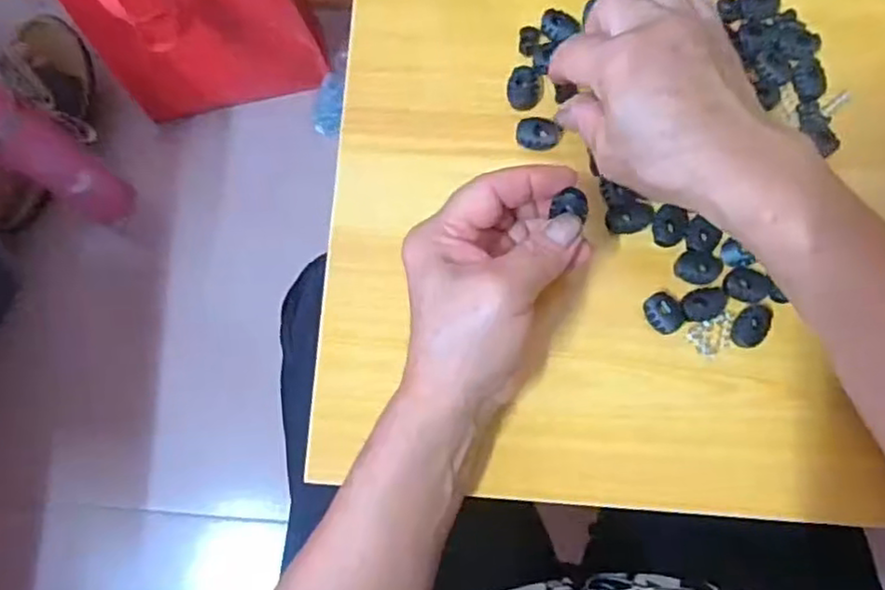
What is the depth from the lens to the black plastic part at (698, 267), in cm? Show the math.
Edge pixels: (673, 267), (723, 267)
True size parallel to the image plane ≈ 2.6 cm
Apparent size = 723 − 673 = 50 px
Focal length ≈ 670 px
Depth = focal length × true size ÷ apparent size = 670 × 2.6 ÷ 50 = 34.8 cm
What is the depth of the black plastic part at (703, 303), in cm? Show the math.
Edge pixels: (680, 305), (726, 305)
True size parallel to the image plane ≈ 2.4 cm
Apparent size = 726 − 680 = 46 px
Depth = focal length × true size ÷ apparent size = 670 × 2.4 ÷ 46 = 35.0 cm
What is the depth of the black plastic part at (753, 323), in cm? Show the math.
Edge pixels: (750, 304), (750, 348)
True size parallel to the image plane ≈ 2.3 cm
Apparent size = 348 − 304 = 44 px
Depth = focal length × true size ÷ apparent size = 670 × 2.3 ÷ 44 = 35.0 cm
